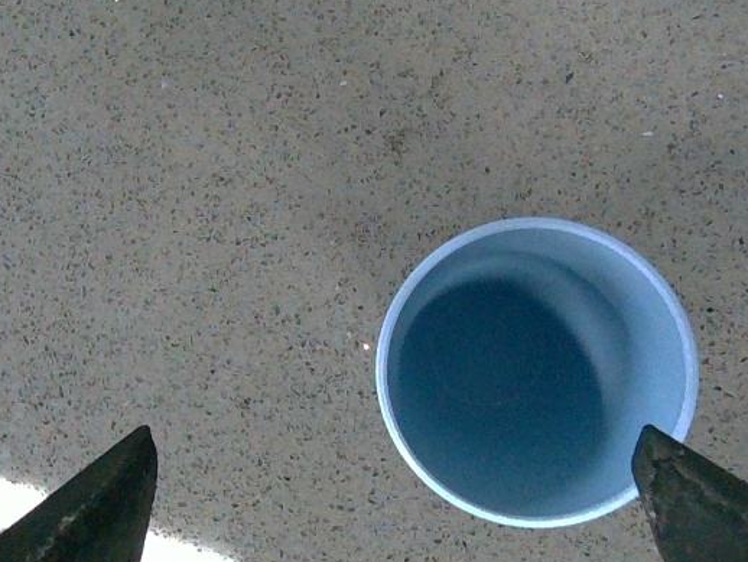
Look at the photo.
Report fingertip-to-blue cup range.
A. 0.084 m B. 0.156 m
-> B
